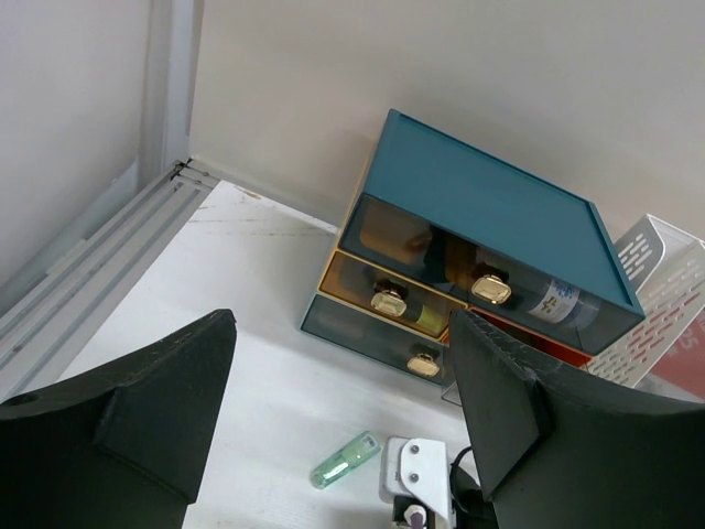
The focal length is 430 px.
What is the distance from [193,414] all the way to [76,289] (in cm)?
48.9

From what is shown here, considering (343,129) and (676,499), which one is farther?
(343,129)

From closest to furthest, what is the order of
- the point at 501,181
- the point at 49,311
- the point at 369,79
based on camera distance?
1. the point at 49,311
2. the point at 501,181
3. the point at 369,79

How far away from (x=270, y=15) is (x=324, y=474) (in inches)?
23.11

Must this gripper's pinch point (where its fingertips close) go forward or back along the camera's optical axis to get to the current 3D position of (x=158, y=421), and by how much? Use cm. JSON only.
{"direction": "back", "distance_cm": 5.7}

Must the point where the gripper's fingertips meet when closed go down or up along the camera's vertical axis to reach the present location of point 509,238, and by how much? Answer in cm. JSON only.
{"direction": "up", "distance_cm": 5.1}

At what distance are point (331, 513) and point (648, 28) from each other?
2.190 feet

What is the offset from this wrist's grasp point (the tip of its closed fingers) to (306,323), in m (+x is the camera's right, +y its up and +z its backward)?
(-0.056, -0.051, -0.402)

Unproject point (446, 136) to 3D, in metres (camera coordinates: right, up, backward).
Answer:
(0.124, 0.184, -0.588)

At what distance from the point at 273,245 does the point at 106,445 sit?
597mm

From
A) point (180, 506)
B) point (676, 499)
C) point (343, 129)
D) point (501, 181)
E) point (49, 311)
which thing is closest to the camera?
point (676, 499)

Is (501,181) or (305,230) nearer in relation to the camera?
(501,181)

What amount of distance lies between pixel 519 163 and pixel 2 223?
0.69m

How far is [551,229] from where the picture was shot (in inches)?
20.19

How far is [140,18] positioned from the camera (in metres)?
0.60

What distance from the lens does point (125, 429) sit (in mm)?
80

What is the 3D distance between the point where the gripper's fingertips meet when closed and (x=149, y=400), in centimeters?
7.2

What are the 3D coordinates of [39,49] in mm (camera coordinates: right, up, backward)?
(-325, 228, -439)

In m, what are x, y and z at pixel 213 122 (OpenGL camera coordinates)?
(-0.236, 0.245, -0.710)

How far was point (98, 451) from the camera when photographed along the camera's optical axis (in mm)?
72

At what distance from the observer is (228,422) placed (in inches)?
17.79

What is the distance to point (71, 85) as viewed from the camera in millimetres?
511

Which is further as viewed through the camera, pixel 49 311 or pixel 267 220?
pixel 267 220

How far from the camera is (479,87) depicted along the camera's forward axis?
601 mm

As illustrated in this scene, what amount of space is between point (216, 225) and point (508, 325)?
0.43 m

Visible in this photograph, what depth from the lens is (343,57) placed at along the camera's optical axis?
609 mm

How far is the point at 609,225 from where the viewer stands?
2.281 ft
